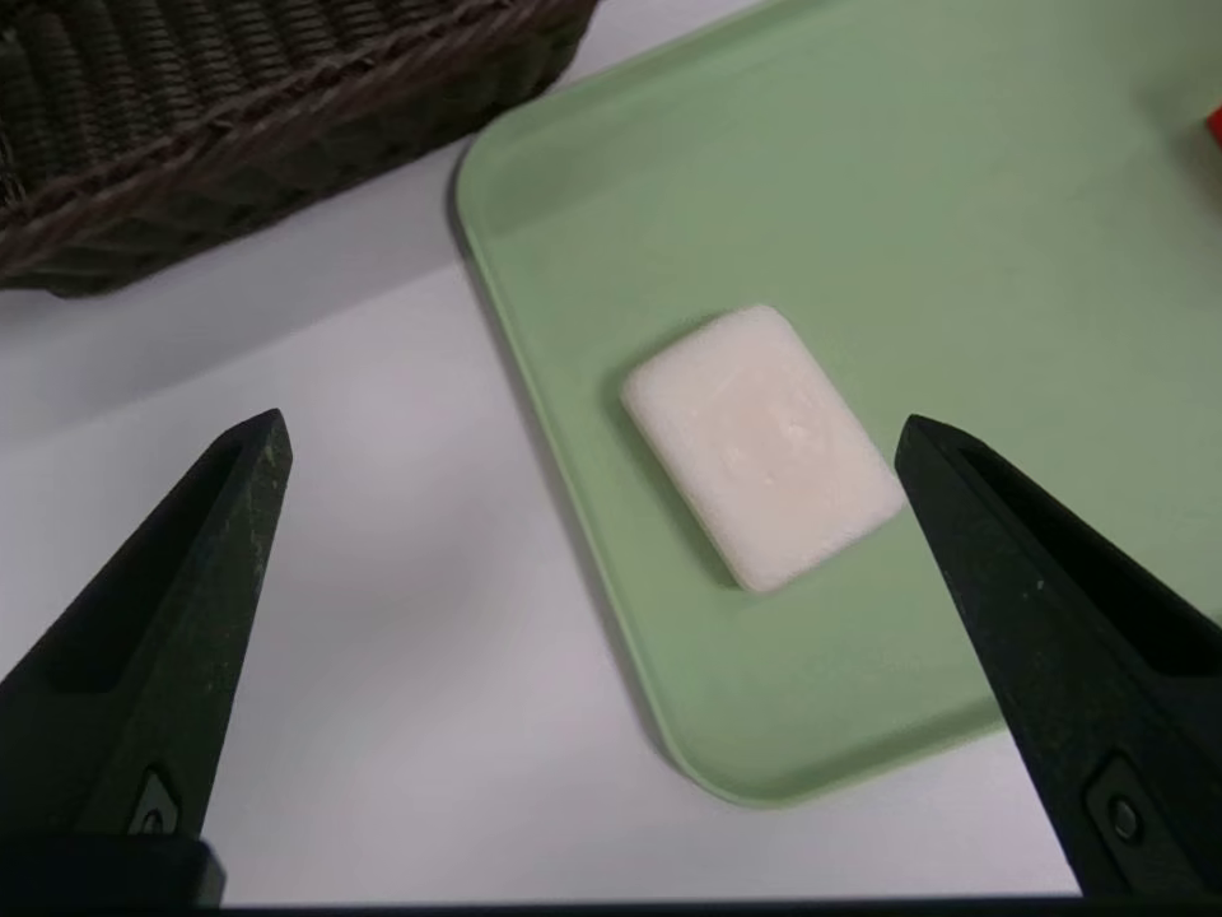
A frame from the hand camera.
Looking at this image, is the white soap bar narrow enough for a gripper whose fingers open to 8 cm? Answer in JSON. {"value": true}
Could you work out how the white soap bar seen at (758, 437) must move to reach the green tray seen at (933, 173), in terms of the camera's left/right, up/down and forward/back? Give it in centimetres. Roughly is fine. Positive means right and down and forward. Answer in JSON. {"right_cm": 7, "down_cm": -10, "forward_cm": 3}
